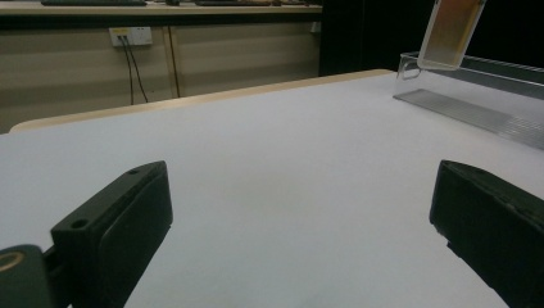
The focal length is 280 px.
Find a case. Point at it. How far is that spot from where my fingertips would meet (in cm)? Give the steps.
Where the fingertips would meet: at (295, 172), depth ≈ 11.4 cm
Case: at (451, 31), depth ≈ 42.6 cm
Forward = object depth − fingertip depth = 42.6 − 11.4 = 31.2 cm
Right of the fingertips ≈ 26.6 cm
Down from the fingertips ≈ -19.7 cm
Distance = √(forward² + right² + down²) = √(31.2² + 26.6² + (-19.7)²) = 45.5 cm
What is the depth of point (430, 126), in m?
0.387
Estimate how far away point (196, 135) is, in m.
0.343
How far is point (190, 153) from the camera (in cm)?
30.6
